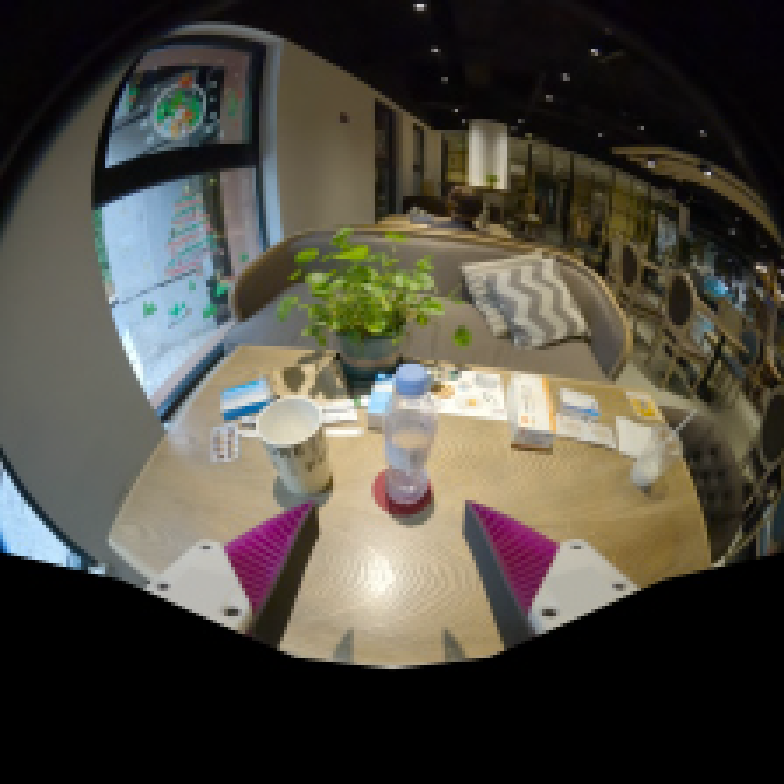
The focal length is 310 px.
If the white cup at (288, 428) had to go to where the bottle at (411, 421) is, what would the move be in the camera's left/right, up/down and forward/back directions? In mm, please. 172 millimeters right, 23 millimeters up, 108 millimeters back.
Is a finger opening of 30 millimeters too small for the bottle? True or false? True.
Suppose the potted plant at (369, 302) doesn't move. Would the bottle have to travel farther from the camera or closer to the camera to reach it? Farther.
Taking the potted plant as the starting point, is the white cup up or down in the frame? Down.
